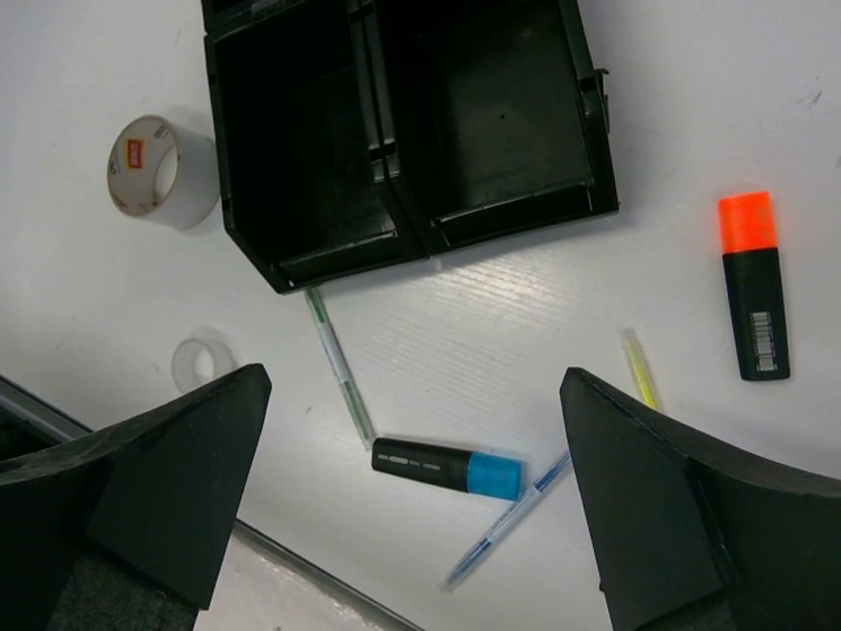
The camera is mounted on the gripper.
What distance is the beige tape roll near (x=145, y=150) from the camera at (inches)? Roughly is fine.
18 inches.
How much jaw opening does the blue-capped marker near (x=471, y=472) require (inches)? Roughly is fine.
1 inch.
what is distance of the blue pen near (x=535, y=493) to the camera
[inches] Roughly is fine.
13 inches.
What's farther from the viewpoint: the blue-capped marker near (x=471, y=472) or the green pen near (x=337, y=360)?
The green pen.
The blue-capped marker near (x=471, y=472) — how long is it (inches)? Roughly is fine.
4 inches.
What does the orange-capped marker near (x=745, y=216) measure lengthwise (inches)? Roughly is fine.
4 inches.
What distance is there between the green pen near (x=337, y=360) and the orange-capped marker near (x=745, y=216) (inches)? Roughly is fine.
11 inches.
